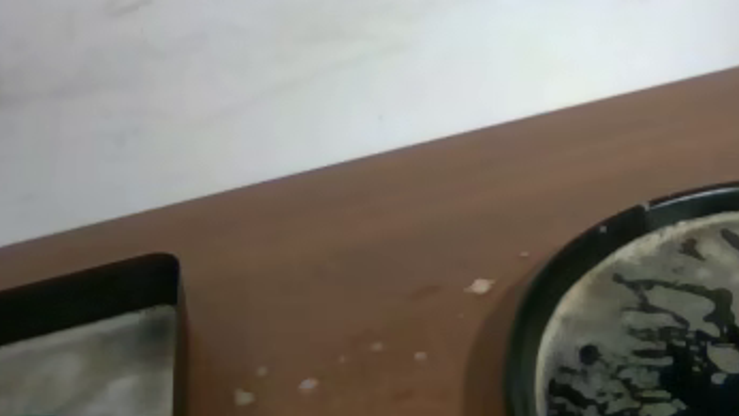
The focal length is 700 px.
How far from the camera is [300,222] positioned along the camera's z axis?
0.55m

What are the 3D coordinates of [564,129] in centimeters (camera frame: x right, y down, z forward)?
(17.9, -7.2, 62.4)

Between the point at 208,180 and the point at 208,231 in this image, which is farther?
the point at 208,180

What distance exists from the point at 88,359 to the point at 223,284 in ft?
0.33

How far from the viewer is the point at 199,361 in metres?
0.41

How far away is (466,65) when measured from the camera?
0.63 meters

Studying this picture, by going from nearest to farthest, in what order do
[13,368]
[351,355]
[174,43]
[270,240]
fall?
[351,355]
[13,368]
[270,240]
[174,43]

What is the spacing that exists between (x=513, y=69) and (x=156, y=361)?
1.345 feet

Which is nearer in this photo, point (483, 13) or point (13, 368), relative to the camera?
point (13, 368)

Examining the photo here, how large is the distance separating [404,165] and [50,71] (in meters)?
0.29

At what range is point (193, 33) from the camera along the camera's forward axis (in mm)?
571

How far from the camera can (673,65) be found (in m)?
0.68

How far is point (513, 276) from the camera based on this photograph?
1.433ft

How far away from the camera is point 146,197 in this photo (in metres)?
0.62

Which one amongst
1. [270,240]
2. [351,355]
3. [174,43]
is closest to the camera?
[351,355]

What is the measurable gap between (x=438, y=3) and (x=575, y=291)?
12.21 inches

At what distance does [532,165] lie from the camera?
57.3 cm

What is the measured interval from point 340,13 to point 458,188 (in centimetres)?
17.9

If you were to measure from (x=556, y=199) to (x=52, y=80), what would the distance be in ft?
1.33

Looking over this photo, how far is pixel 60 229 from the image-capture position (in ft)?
2.02

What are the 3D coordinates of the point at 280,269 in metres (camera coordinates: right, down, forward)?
(-0.062, 0.044, 0.495)

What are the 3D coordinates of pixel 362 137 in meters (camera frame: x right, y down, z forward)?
(-0.006, -0.064, 0.639)

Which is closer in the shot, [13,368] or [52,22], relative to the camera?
[13,368]
